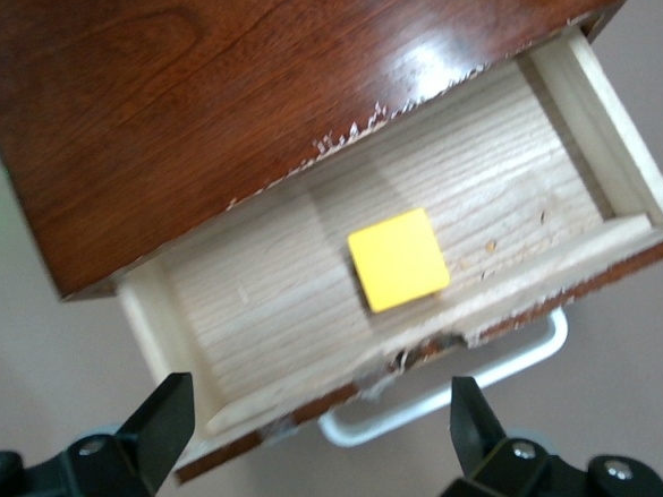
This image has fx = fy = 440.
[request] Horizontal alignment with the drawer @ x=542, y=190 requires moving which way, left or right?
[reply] Right
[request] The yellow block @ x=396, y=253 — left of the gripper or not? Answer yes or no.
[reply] No
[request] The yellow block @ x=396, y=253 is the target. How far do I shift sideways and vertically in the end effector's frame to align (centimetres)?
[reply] 3.6 centimetres right, then 3.3 centimetres up
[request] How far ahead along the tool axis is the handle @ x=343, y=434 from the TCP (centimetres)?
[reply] 10.4 centimetres
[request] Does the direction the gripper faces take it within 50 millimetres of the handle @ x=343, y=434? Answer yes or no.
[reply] No
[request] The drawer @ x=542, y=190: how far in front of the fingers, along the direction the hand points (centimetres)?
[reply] 14.7 centimetres
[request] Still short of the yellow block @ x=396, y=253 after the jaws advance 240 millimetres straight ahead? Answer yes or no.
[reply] No
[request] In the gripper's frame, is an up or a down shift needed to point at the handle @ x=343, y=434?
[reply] Down
